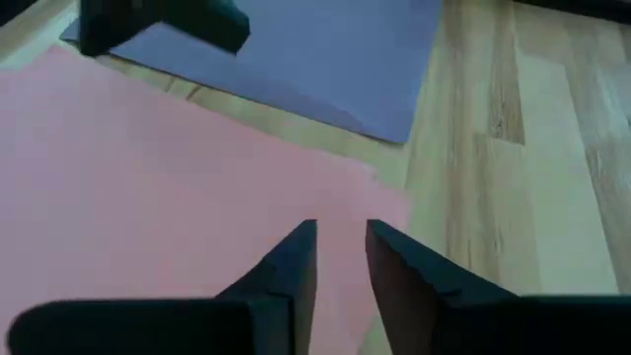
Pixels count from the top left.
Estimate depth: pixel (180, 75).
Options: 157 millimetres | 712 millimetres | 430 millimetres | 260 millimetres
260 millimetres
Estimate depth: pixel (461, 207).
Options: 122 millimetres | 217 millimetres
217 millimetres
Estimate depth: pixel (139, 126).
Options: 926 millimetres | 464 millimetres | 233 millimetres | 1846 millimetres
233 millimetres
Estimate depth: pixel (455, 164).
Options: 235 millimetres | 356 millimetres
235 millimetres
